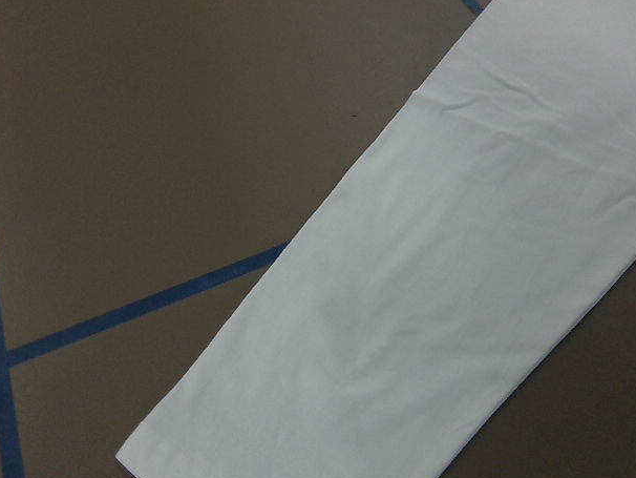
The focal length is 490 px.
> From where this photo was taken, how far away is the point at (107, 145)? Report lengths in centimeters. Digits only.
34.2
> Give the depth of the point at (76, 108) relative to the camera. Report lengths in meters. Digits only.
0.359
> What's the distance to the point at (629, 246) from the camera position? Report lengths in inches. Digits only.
11.6
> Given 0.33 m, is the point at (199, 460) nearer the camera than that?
yes
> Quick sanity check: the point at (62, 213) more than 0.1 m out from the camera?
yes
